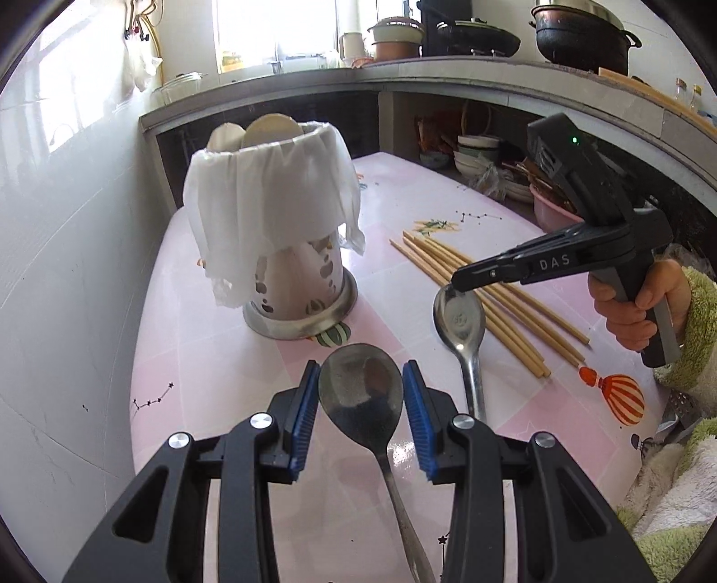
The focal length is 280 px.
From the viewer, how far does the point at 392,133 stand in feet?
3.220

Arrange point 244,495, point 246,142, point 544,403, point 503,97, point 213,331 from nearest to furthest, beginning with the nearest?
point 244,495 < point 544,403 < point 246,142 < point 213,331 < point 503,97

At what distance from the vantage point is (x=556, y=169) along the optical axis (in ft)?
0.472

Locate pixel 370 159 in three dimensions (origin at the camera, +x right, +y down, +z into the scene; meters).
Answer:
(0.031, -0.336, 0.654)

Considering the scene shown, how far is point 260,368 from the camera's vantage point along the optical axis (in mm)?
218

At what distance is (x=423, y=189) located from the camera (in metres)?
0.488

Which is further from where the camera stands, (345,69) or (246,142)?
(345,69)

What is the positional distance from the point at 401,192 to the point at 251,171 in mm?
380

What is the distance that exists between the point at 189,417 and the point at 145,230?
88.9 centimetres

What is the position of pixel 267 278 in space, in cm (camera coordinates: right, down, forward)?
(-7.1, -1.1, 21.0)

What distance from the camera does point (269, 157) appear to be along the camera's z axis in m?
0.144

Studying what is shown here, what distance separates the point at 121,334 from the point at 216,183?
23.96 inches

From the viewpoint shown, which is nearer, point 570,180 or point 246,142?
point 570,180

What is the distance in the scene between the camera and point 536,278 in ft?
0.493

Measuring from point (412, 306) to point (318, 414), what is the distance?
0.446 ft

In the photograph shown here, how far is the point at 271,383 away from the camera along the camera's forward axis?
0.678ft

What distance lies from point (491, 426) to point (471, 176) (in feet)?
2.791

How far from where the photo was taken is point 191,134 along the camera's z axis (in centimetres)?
116.7

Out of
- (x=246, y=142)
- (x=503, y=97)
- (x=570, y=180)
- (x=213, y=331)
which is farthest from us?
(x=503, y=97)

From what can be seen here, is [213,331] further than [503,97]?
No

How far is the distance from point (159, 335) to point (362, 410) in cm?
25.9

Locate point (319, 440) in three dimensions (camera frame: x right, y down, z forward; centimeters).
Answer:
(-2.7, 10.3, 17.2)

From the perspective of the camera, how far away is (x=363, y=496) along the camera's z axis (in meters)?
0.141
